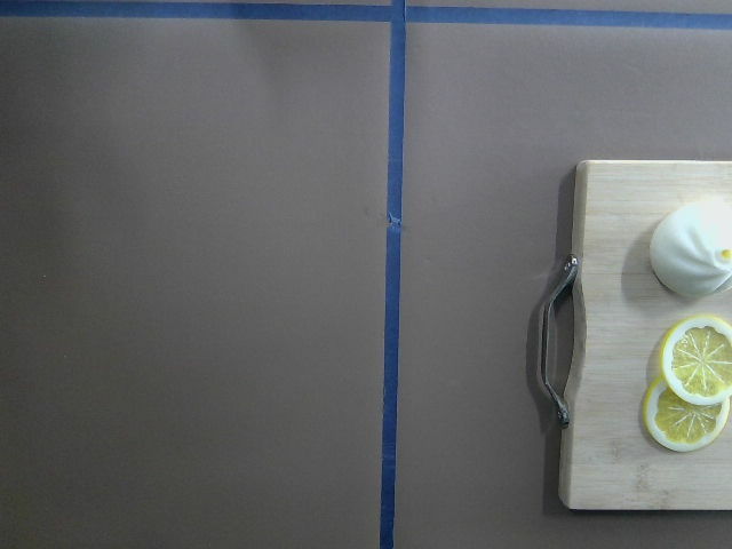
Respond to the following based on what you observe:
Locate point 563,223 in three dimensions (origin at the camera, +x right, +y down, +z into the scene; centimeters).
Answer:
(13.3, -3.7, 36.1)

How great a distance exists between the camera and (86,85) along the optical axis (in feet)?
1.15

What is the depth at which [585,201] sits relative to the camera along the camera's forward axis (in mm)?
349

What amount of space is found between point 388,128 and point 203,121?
0.12 m

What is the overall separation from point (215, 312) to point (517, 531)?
26.7 cm

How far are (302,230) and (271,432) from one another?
0.474 feet

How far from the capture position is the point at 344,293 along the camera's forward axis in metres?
0.37

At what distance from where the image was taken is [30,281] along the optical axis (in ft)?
1.19

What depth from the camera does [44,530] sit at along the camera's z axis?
382 millimetres

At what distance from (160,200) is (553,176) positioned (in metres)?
0.26

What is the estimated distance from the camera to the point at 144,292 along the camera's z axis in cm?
36.4

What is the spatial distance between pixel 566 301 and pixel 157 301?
28.1 cm

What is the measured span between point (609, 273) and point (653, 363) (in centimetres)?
6.8

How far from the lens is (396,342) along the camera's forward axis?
370 mm

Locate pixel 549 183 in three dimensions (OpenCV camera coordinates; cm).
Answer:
(12.3, -6.3, 35.8)

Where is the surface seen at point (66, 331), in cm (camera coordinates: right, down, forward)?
(-20.7, 3.7, 36.7)

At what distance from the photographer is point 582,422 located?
14.29 inches

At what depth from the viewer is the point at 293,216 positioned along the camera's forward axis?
360 mm

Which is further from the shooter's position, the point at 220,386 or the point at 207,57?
the point at 220,386
